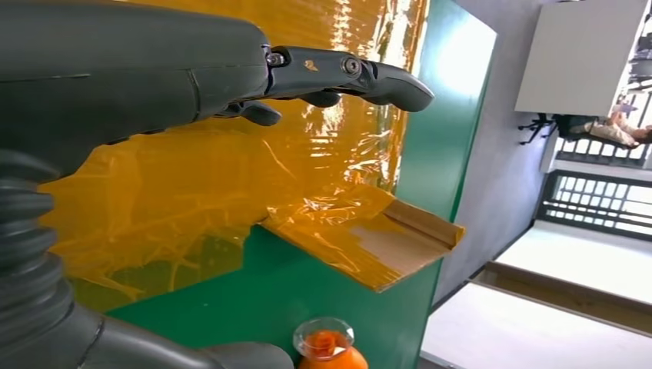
Give me the range from the camera to the point at (94, 163). (Unit: cm) Round it. Number only.
19
Give me the range from the camera to the point at (274, 33). (Unit: cm) Round it. Number only.
26
